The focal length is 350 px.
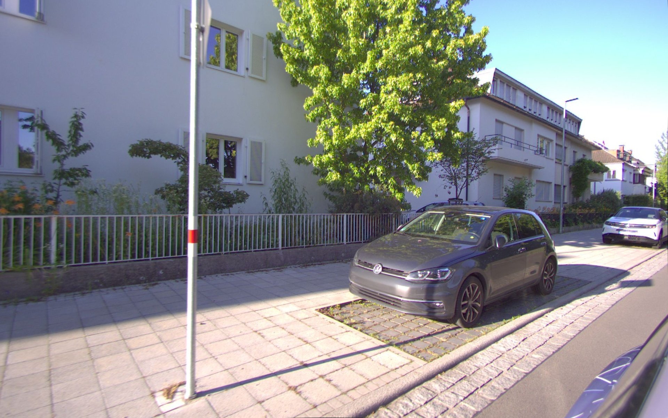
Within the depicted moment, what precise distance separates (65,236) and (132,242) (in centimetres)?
133

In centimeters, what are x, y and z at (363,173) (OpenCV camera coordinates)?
(99, -87, 1004)

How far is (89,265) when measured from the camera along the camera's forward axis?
522 cm

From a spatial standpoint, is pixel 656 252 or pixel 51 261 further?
pixel 656 252

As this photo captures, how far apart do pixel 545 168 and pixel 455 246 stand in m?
24.5

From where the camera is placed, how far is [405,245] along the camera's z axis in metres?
4.62

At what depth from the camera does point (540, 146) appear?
24492 millimetres

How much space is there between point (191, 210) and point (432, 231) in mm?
4302

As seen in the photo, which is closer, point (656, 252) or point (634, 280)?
point (634, 280)

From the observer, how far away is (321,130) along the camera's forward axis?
9.41 m

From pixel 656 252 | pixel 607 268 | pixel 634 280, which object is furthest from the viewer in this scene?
pixel 656 252

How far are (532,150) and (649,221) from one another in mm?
10445

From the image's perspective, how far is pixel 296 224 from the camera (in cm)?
835

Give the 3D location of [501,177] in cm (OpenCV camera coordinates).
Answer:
(1029, -157, 2071)

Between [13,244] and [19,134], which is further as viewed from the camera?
[19,134]

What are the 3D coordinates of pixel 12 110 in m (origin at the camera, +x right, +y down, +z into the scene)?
(-6.19, -1.76, 6.73)

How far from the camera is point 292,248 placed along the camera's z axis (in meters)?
7.57

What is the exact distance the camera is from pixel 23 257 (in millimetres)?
4871

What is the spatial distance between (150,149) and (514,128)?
21.2 metres

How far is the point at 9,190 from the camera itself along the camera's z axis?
5.32 metres

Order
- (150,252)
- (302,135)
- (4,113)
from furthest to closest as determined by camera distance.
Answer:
1. (302,135)
2. (4,113)
3. (150,252)

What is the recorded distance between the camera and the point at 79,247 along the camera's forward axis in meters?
5.53

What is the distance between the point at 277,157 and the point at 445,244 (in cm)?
685
